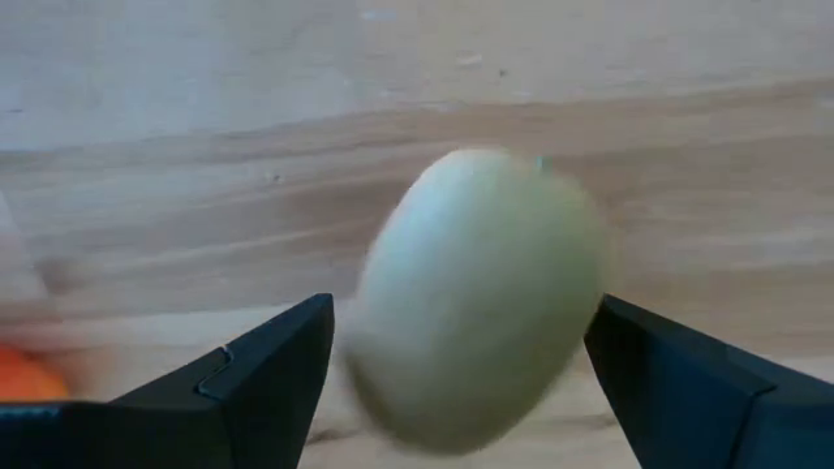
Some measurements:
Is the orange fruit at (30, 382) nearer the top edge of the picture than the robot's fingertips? No.
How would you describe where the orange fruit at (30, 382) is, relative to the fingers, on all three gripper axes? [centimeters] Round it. 13 centimeters left, 3 centimeters down and 1 centimeter forward, relative to the hand.
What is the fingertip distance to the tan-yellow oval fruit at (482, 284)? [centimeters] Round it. About 2 centimeters.
